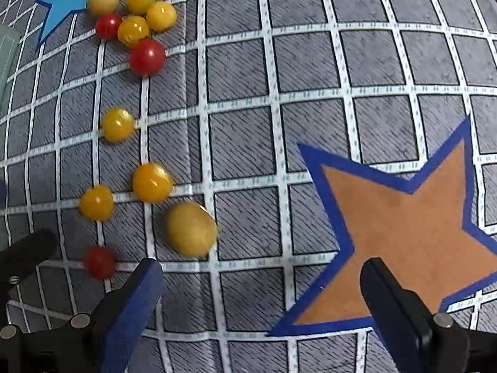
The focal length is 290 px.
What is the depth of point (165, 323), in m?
0.154
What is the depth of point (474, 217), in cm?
13.5
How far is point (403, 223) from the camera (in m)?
0.140
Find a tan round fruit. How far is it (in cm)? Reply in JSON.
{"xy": [191, 229], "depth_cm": 14.2}
